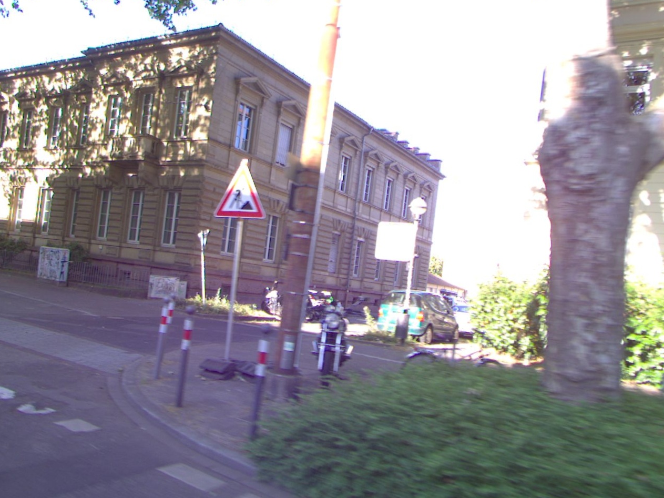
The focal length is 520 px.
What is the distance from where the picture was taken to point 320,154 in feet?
20.9

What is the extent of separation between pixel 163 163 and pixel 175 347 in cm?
1357

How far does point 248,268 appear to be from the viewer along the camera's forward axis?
23.0 meters

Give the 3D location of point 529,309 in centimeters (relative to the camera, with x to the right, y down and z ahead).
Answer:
(433, 129, 1149)

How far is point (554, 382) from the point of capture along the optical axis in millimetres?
4601

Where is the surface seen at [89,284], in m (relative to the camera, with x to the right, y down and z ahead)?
(-9.74, 1.39, 20.54)

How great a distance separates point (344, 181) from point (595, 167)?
84.1ft

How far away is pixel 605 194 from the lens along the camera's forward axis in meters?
4.34

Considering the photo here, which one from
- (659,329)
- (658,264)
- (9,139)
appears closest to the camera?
(659,329)

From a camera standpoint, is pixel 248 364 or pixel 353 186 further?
pixel 353 186

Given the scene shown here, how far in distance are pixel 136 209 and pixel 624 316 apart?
872 inches

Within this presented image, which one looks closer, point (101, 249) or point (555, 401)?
point (555, 401)

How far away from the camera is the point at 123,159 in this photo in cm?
2167

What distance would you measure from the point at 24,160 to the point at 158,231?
38.2 feet

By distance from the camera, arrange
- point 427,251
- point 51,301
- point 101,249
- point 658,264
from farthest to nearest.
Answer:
point 427,251, point 101,249, point 51,301, point 658,264

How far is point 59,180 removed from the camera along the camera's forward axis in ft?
84.9

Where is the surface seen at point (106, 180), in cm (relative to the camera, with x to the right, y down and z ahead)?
(-982, -286, 2254)

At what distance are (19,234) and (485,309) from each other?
2518 centimetres

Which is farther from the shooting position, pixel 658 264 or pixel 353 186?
pixel 353 186

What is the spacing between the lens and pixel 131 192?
75.3 ft

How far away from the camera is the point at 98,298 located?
56.6 ft

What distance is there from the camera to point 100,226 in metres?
24.0

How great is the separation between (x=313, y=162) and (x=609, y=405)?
13.0 ft
